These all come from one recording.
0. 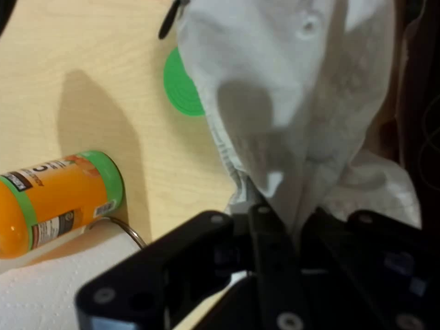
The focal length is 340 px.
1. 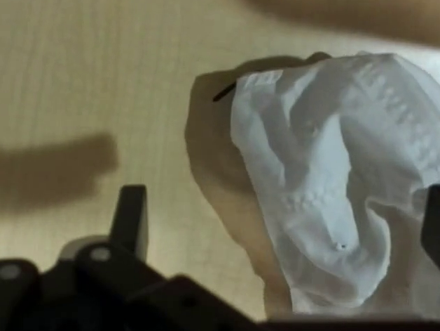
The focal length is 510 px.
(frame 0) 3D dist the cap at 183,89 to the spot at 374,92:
22.3 cm
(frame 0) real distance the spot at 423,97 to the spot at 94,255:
37.3 cm
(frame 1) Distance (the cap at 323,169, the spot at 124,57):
13.2 cm
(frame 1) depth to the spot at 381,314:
28.9 cm
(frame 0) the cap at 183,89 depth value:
32.9 cm
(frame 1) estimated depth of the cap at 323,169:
25.3 cm
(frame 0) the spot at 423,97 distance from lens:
25.1 cm
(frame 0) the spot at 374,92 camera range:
13.3 cm
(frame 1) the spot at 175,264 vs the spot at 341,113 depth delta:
8.4 cm
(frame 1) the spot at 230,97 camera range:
31.0 cm
